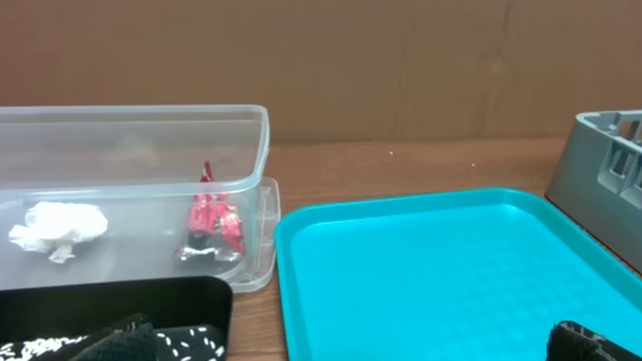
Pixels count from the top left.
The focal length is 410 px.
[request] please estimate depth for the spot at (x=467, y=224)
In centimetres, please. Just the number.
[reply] 42.4
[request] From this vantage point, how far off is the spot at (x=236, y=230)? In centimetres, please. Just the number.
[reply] 31.8
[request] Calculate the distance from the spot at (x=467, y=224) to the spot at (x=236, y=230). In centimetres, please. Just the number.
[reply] 24.5
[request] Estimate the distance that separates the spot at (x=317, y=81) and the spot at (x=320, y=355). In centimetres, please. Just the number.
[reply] 38.9
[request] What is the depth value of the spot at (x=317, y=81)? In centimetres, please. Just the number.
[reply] 57.4
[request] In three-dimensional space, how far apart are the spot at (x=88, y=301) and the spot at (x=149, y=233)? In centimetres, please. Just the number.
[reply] 6.1
